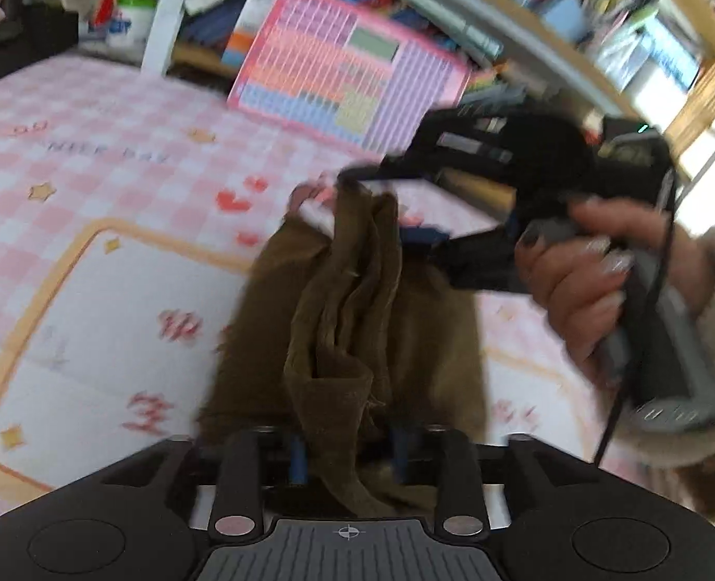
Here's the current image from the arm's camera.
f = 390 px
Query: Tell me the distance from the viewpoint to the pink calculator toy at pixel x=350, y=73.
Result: 492 millimetres
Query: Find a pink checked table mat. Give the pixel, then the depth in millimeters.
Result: x=88, y=176, 273 millimetres
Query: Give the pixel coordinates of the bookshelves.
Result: x=584, y=25
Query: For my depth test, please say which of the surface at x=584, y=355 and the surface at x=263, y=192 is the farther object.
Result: the surface at x=263, y=192
